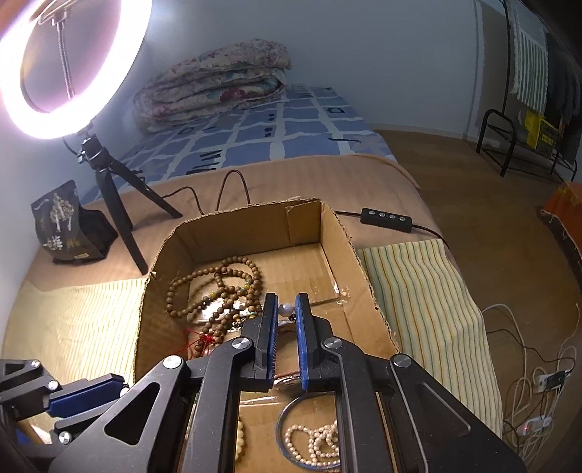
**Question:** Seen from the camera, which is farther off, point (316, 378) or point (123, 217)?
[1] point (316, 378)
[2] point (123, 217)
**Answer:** 2

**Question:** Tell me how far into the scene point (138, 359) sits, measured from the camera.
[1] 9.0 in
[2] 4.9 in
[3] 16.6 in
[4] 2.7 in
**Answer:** 2

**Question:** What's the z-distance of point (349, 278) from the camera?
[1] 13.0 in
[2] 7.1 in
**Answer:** 2

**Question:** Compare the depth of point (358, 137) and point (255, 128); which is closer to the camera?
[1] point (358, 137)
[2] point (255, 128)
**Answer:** 1

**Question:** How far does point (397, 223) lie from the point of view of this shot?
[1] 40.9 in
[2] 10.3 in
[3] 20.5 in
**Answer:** 2

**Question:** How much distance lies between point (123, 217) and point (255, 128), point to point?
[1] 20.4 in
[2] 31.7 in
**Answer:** 1

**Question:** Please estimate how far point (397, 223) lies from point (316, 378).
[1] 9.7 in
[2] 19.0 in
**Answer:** 1

